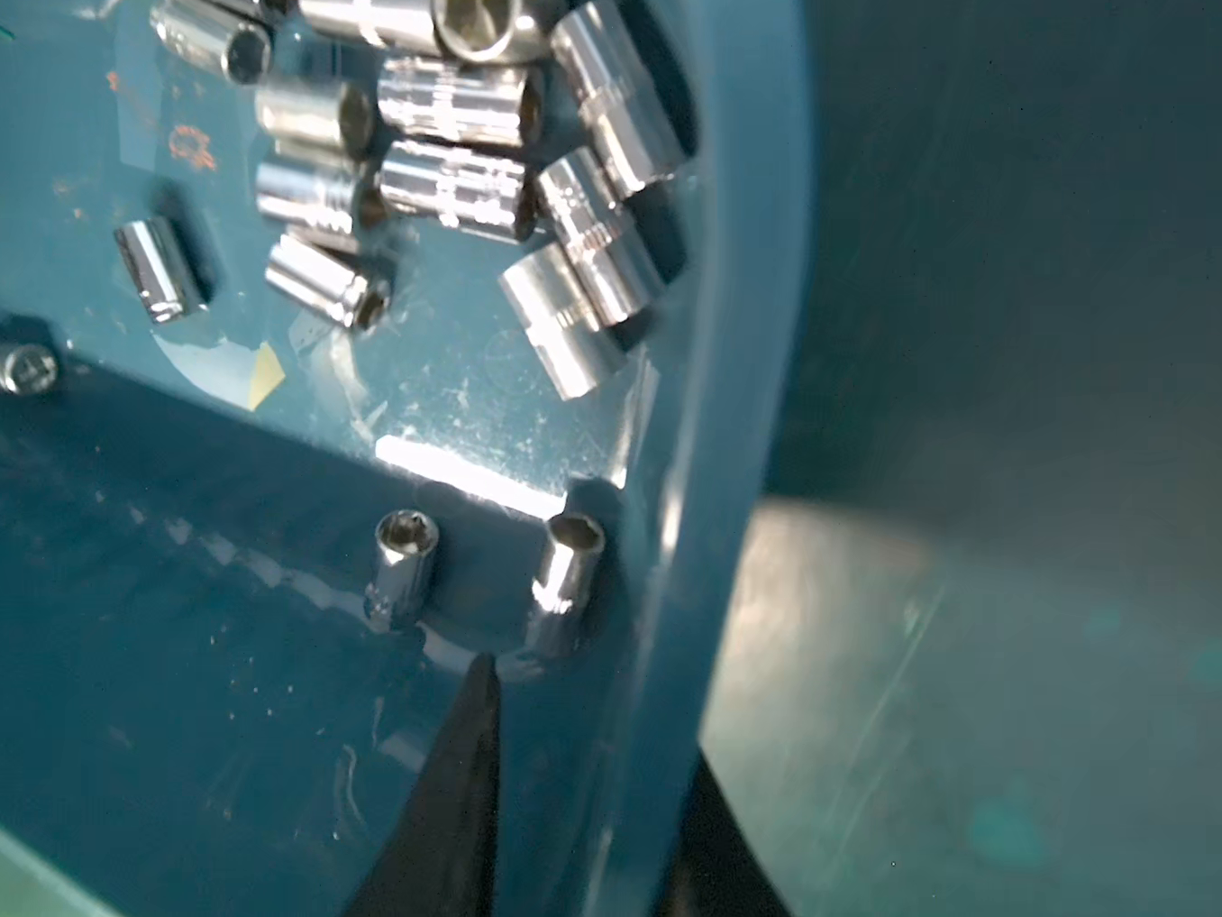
### How long is the short socket @ (467, 105) please? Round it. Use a full sentence.
Taking its longest dimension, the short socket @ (467, 105) measures about 3 centimeters.

### So how far away from us is the short socket @ (467, 105) in this picture? Round it. Use a full sentence.
The photo places the short socket @ (467, 105) at a depth of 10 centimeters.

